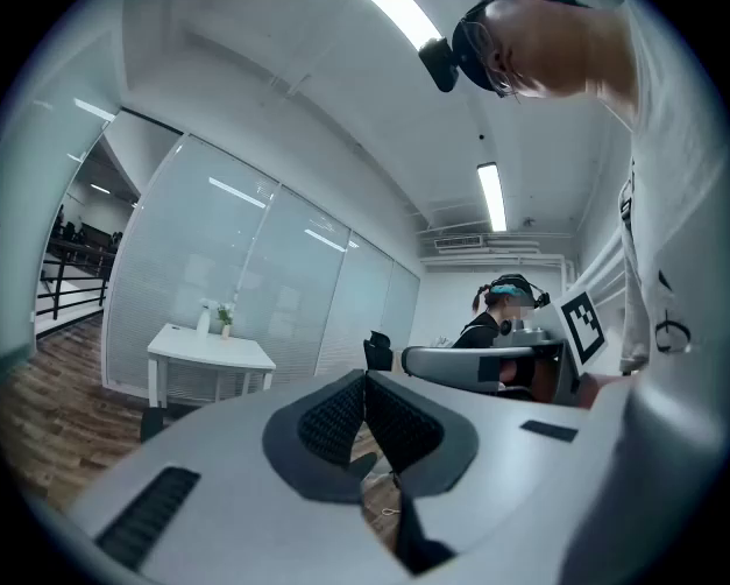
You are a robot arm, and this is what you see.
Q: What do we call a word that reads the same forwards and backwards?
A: It is called a palindrome, and "level" is one example.
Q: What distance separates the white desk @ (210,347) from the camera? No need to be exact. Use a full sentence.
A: The camera sees the white desk @ (210,347) at a depth of 3ft.
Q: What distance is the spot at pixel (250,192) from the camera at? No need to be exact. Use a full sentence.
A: The range from the camera to the spot at pixel (250,192) is 4ft.
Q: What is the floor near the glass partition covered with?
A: Brown wood-look planks
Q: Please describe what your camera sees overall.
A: You are looking through a wide fisheye lens into a white room with frosted glass panels along the left side. A grey gripper with dark, textured fingers fills the foreground, and a person in a white top leans in from the right. Farther back, another person wearing headgear is beside a large grey device, and a small white table holds a vase and a plant.
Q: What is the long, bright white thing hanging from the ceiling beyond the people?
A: A ceiling light
